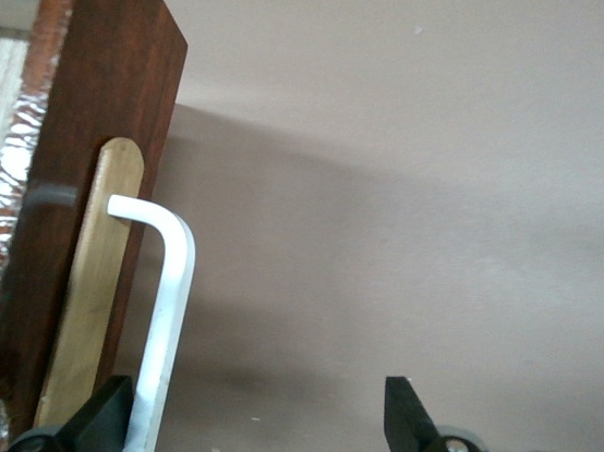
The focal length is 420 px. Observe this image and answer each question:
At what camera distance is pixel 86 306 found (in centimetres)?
15.4

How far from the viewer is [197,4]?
320 mm

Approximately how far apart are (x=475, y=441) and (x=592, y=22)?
284mm

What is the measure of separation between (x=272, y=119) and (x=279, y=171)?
1.53 inches

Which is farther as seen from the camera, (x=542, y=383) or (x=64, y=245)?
(x=542, y=383)

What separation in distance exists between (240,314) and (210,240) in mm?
56

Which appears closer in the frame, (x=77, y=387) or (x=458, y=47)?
(x=77, y=387)

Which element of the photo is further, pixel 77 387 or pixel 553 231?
pixel 553 231

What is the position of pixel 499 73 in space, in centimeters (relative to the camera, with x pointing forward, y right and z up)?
(29.1, 13.3, 10.3)

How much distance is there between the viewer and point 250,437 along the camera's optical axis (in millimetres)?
274

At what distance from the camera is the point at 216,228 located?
0.296 meters

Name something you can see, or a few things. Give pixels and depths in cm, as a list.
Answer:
- handle (158, 333): 14.2 cm

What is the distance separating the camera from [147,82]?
0.180 meters

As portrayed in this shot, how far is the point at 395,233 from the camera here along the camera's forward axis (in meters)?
0.284

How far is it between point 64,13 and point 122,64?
3.3cm

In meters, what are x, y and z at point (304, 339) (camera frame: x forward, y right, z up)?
(0.280, 0.002, -0.076)

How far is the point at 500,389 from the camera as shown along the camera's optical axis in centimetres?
26.4

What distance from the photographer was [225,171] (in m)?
0.301
